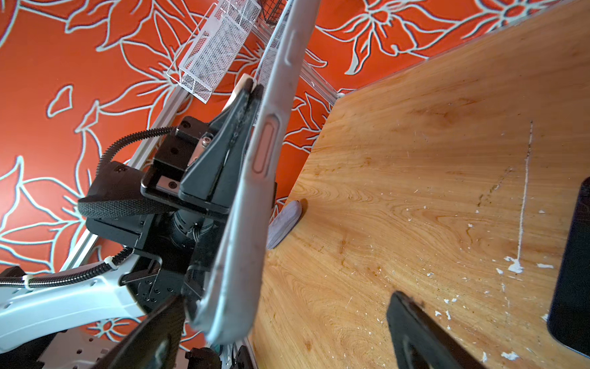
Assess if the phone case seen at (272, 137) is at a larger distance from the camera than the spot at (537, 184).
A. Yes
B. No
B.

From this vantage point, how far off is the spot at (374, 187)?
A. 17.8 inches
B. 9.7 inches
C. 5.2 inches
A.

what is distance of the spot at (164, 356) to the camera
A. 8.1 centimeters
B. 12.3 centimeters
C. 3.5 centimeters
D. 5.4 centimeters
A.

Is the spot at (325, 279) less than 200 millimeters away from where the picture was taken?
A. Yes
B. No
B.

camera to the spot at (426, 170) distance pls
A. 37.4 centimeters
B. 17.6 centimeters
A.

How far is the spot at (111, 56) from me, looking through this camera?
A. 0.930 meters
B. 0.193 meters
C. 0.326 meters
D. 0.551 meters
D.

